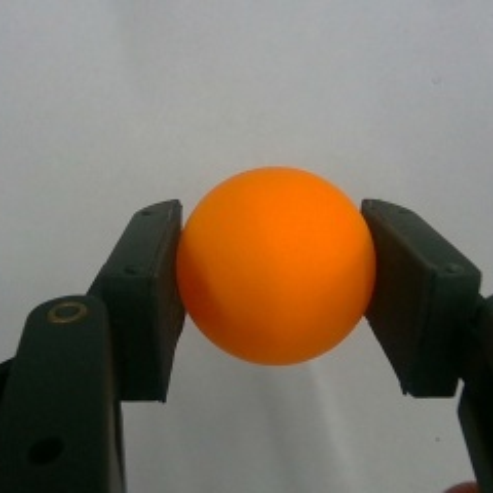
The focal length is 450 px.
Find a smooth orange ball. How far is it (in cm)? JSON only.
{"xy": [274, 251], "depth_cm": 8.6}
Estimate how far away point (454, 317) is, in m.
0.077
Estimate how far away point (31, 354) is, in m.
0.064
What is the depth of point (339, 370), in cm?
15.6
